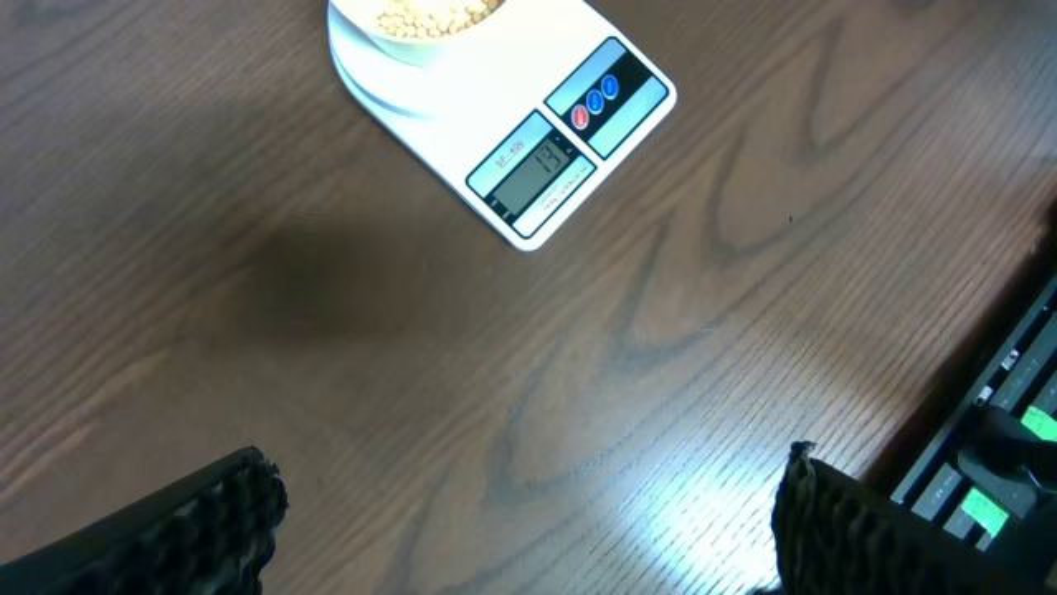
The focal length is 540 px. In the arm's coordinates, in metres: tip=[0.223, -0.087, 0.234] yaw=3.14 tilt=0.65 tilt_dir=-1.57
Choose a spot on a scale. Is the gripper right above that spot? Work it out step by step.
Scale: pixel (522, 114)
Spot straight below the gripper: (532, 427)
Error right in the picture ≈ -0.007 m
Error up in the picture ≈ 0.194 m
Picture right, in the arm's axes = (cos(yaw), sin(yaw)) = (cos(3.14), sin(3.14)) = (-1.000, 0.002)
Picture up, in the arm's axes = (-sin(yaw), cos(yaw)) = (-0.002, -1.000)
Move = error right · picture right + error up · picture up = -0.007 · (-1.000, 0.002) + 0.194 · (-0.002, -1.000) = (0.007, -0.194) m
New position = tip + move = (0.223, -0.087) + (0.007, -0.194) = (0.230, -0.281) m
Distance to move = √(0.007² + (-0.194)²) = 0.194 m
Lined up (within 0.02 m)? 0.194 ≥ 0.02, so no
